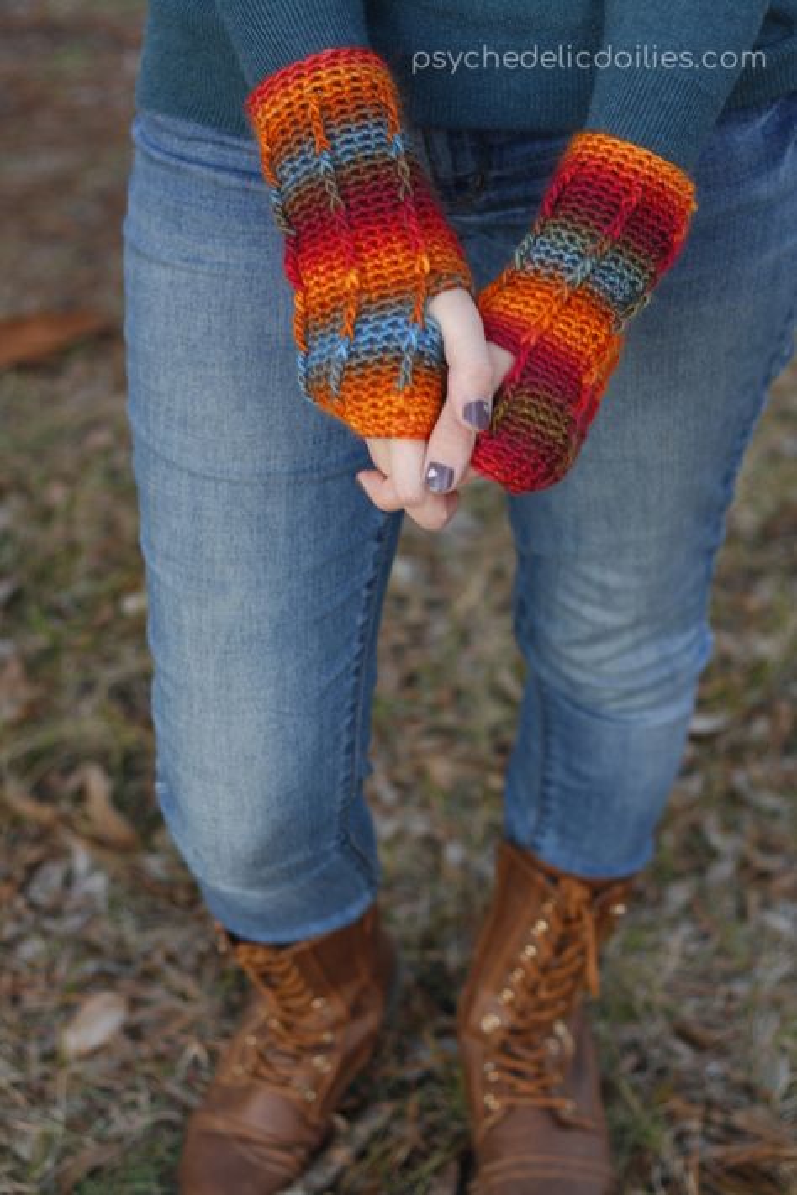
pixel (782, 273) or the crochet fingerless glove at (355, 241) farther away = pixel (782, 273)
pixel (224, 511) depth from viewpoint = 991 mm
camera depth of pixel (658, 5) = 896 mm
pixel (279, 627) camera depth = 1004 mm
the crochet fingerless glove at (355, 241) to pixel (224, 511) dist = 182 mm
